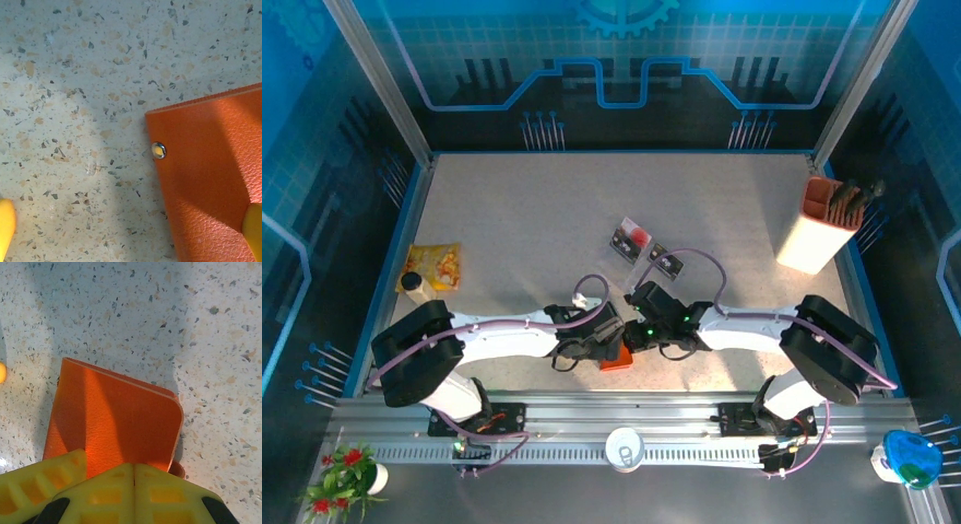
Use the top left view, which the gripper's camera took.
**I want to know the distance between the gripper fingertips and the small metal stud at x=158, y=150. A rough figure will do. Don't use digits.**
three centimetres

